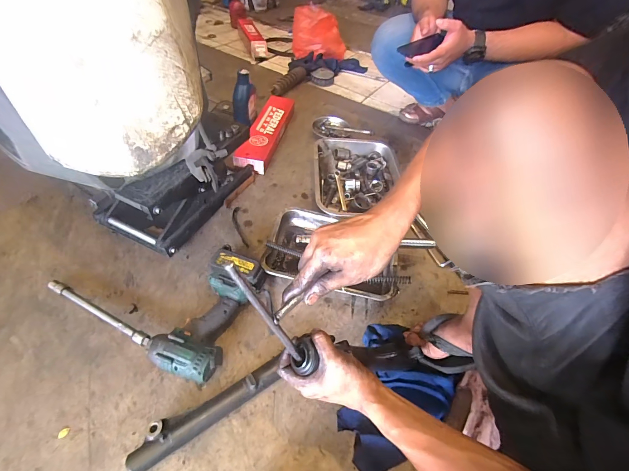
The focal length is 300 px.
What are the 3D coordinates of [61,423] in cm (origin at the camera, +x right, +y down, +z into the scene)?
(-42.7, 31.7, 50.4)

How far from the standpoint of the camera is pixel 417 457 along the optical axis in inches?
11.77

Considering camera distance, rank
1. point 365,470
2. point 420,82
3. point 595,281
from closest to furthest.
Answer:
1. point 595,281
2. point 365,470
3. point 420,82

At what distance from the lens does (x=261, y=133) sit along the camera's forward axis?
1062mm

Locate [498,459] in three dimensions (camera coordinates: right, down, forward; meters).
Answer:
(0.169, 0.206, 0.273)

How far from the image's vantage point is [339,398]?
37.1 centimetres

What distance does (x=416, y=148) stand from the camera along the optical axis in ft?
3.81

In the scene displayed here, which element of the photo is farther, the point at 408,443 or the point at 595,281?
the point at 408,443

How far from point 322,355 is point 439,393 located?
0.32m

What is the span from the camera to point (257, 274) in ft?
2.08

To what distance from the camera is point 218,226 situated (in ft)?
2.66

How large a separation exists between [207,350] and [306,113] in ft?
3.46

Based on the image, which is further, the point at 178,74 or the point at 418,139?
the point at 418,139

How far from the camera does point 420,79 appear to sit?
116.3 cm

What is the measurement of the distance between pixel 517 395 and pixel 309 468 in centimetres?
35.2

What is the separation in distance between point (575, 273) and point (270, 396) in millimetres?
502

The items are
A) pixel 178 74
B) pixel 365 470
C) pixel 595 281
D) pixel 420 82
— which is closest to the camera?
pixel 178 74

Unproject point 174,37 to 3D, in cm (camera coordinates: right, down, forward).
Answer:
(-7.1, -10.0, 15.1)

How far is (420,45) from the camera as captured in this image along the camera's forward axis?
847 millimetres

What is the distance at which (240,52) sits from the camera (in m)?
1.88

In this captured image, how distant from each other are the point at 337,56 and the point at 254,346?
171.7 cm

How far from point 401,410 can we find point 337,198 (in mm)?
623

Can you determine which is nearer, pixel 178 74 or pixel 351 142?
pixel 178 74
